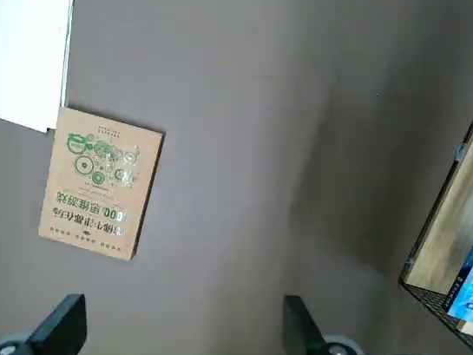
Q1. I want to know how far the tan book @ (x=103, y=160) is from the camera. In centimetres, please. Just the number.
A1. 55.4

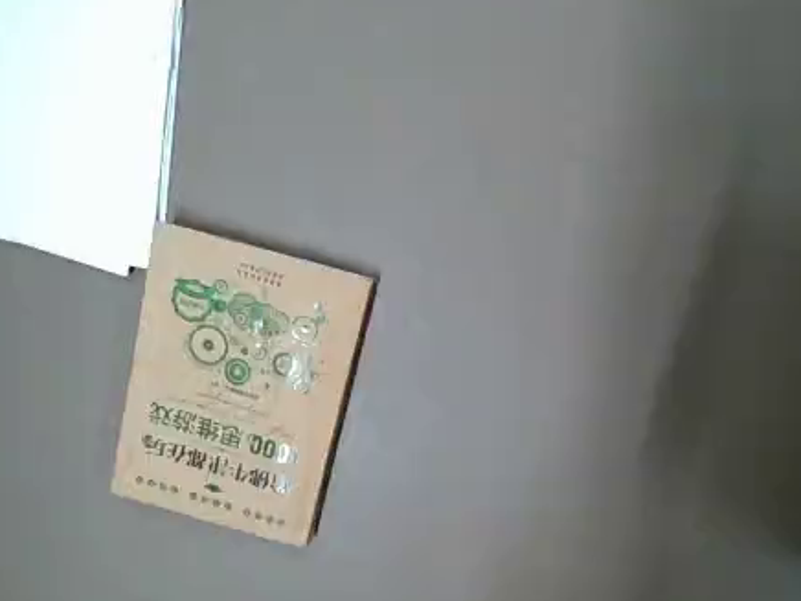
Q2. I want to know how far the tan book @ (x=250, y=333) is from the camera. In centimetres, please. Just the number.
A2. 55.4

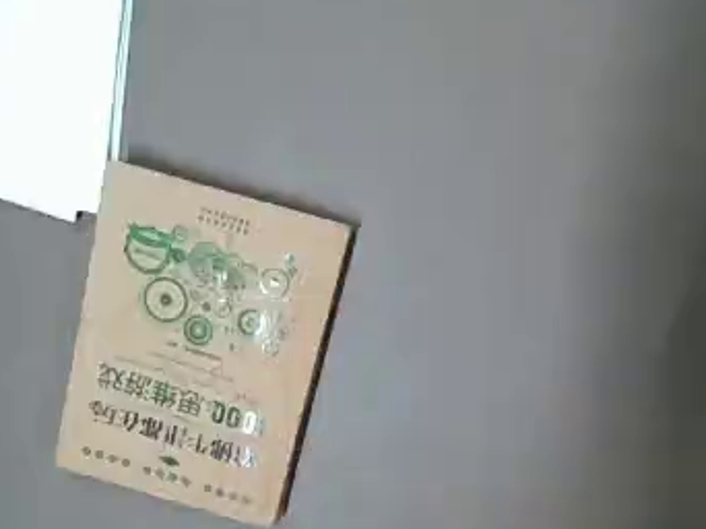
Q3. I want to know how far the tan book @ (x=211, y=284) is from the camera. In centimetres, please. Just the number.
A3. 55.3

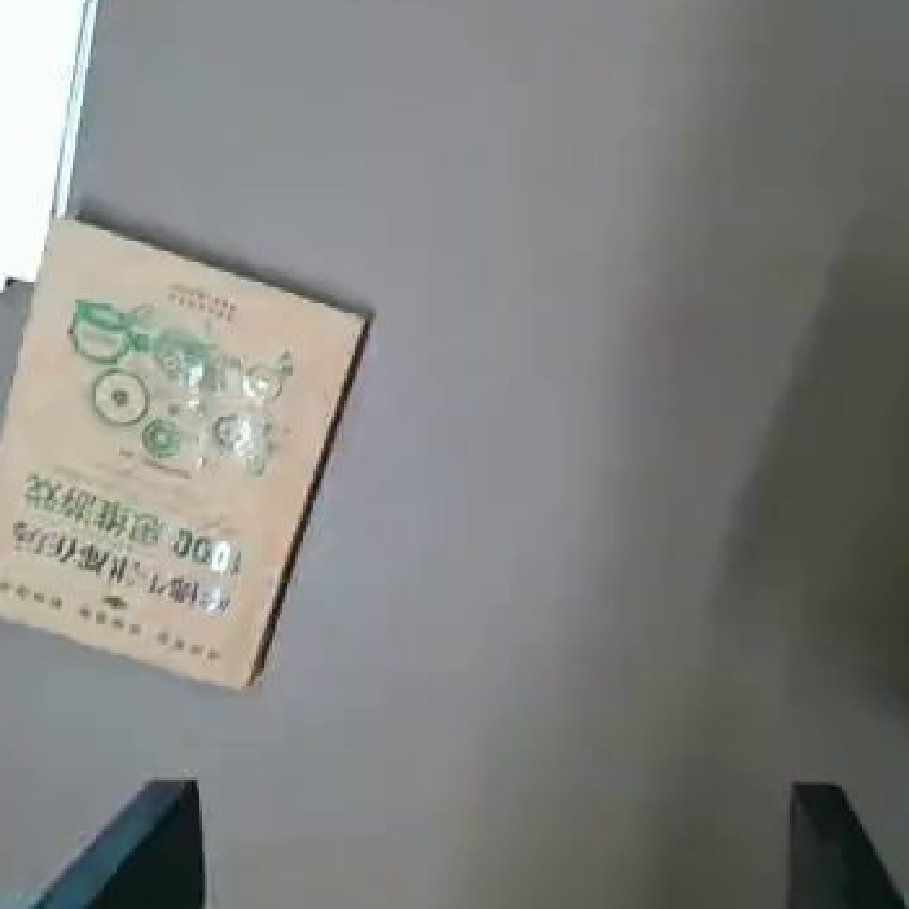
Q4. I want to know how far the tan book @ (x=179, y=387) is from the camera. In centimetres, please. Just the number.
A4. 54.7

